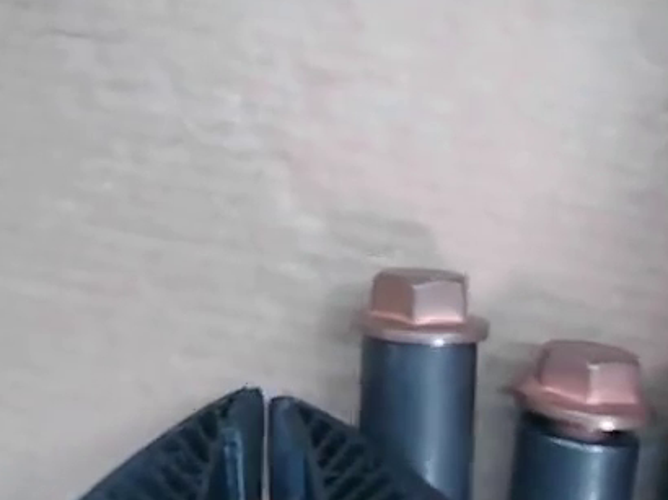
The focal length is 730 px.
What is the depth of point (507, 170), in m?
0.13
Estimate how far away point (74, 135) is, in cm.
13.5
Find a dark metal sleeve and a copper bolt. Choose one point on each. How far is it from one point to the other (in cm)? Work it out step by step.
Dark metal sleeve: at (419, 386), depth ≈ 11.0 cm
Copper bolt: at (419, 305), depth ≈ 10.9 cm
Difference across the image ≈ 1.2 cm
Depth difference = 11.0 - 10.9 = 0.1 cm
Distance = √(difference across the image² + depth difference²) = √(1.2² + 0.1²) = 1.2 cm
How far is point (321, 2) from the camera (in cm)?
12.8
